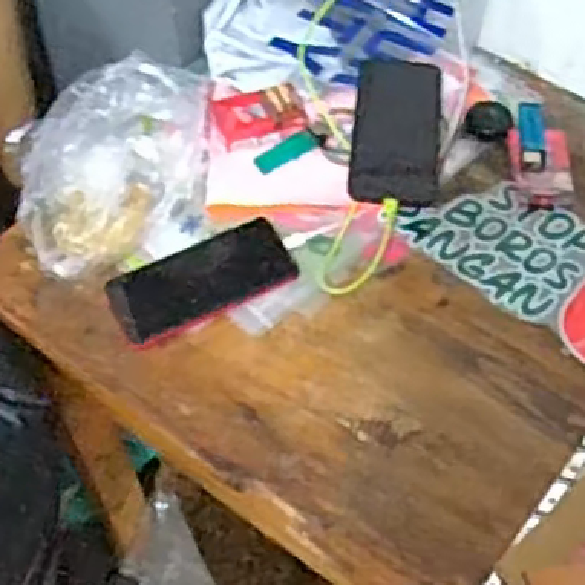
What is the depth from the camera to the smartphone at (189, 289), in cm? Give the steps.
Edge pixels: (114, 317), (284, 244)
Actual size across the view ≈ 15.8 cm
Size in the image = √((284 − 114)² + (317 − 244)²) = 185 px
Focal length ≈ 990 px
Distance = focal length × actual size ÷ size in the image = 990 × 15.8 ÷ 185 = 84.6 cm
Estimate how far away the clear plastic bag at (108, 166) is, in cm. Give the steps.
Edge pixels: (113, 62), (111, 268)
Actual size across the view ≈ 17.2 cm
Size in the image = √((113 − 111)² + (268 − 62)²) = 206 px
Distance = focal length × actual size ÷ size in the image = 990 × 17.2 ÷ 206 = 82.7 cm
